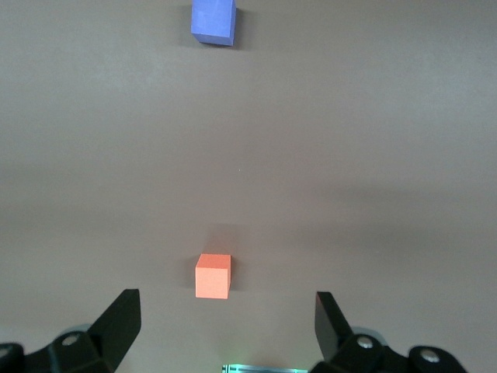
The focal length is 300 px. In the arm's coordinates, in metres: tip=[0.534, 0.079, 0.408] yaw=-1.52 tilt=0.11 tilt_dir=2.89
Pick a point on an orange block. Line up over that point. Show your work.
Orange block: pixel (213, 276)
Spot straight below the gripper: (249, 171)
Error right in the picture ≈ -0.070 m
Error up in the picture ≈ -0.190 m
Picture right, in the arm's axes = (cos(yaw), sin(yaw)) = (cos(-1.52), sin(-1.52)) = (0.051, -0.999)
Picture up, in the arm's axes = (-sin(yaw), cos(yaw)) = (0.999, 0.051)
Move = error right × picture right + error up × picture up = -0.070 × (0.051, -0.999) + (-0.190) × (0.999, 0.051) = (-0.193, 0.060) m
Target = tip + move = (0.534, 0.079) + (-0.193, 0.060) = (0.341, 0.139) m
Distance to move = √((-0.193)² + 0.060²) = 0.202 m
Lined up before the move (within 0.02 m)? 0.202 ≥ 0.02, so no
